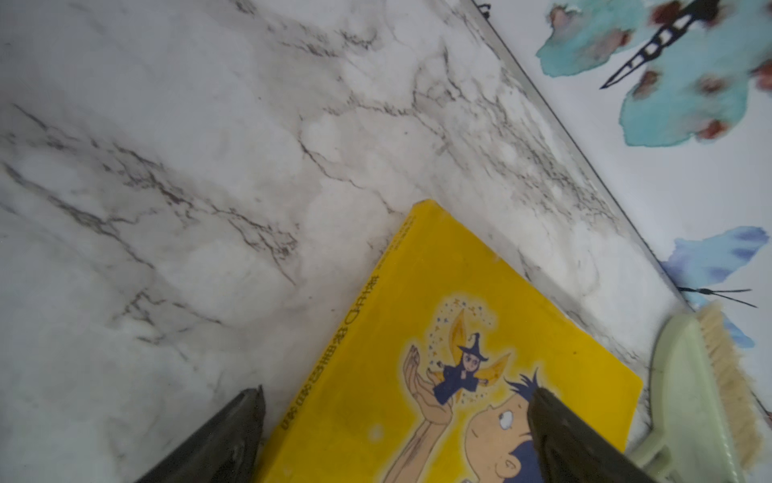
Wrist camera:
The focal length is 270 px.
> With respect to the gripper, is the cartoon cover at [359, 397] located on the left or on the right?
left
